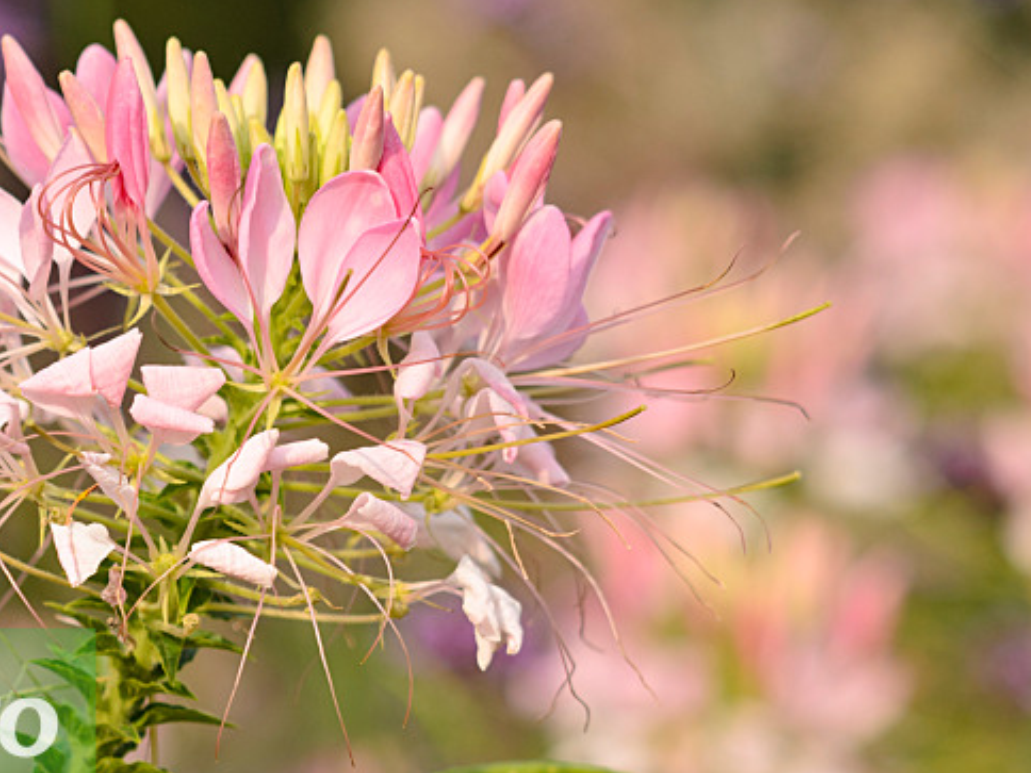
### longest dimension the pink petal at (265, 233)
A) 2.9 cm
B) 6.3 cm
A) 2.9 cm

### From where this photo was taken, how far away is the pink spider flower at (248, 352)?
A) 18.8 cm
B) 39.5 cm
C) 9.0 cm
B) 39.5 cm

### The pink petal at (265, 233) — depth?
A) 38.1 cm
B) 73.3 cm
A) 38.1 cm

